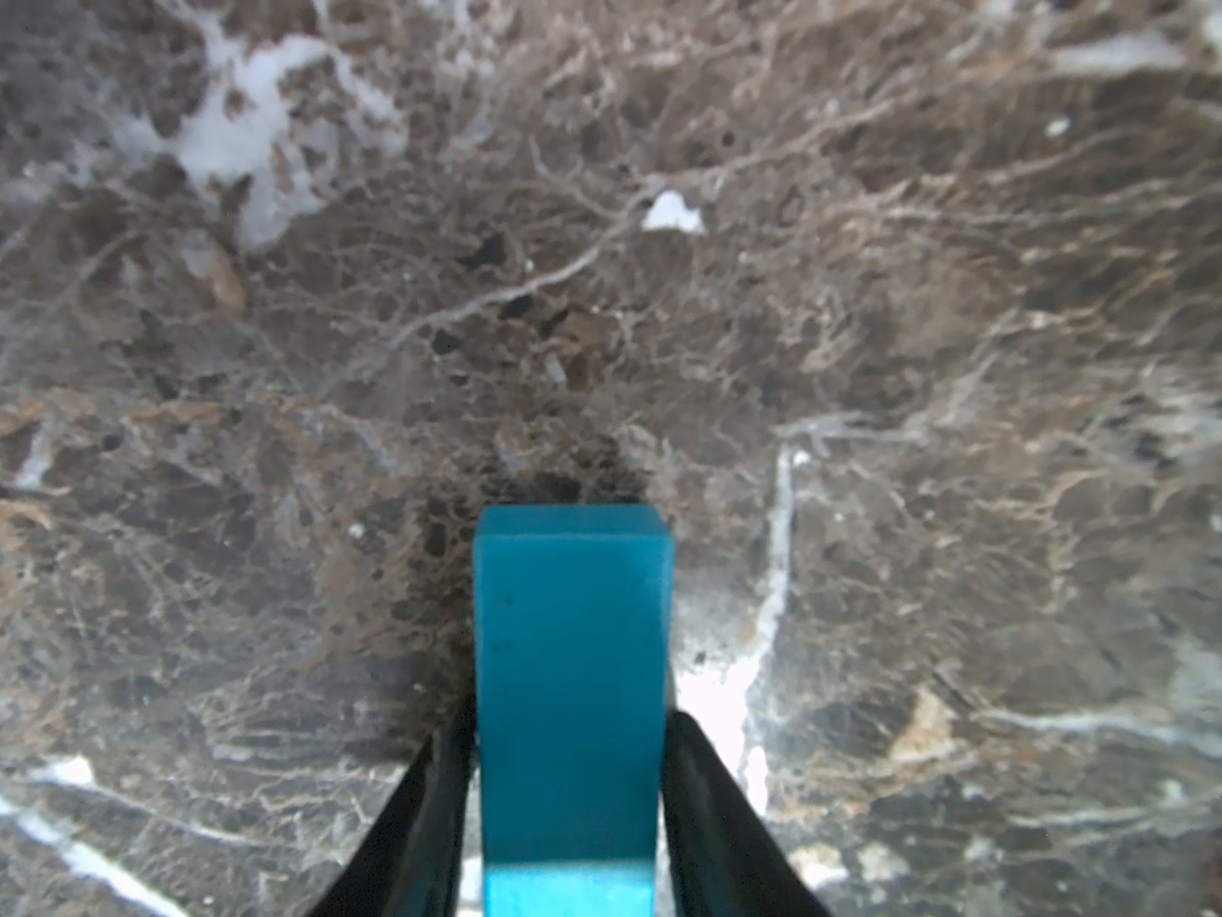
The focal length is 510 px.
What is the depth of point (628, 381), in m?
0.08
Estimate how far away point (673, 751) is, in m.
0.08
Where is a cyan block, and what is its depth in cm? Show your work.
Position in the image: (571, 568)
Opposite edges: (479, 711), (665, 711)
Span in the image = 665 - 479 = 186 px
True span ≈ 2.9 cm
Distance from the camera = focal length · true span / span in the image = 510 · 2.9 / 186 = 8.0 cm
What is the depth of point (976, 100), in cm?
7.7
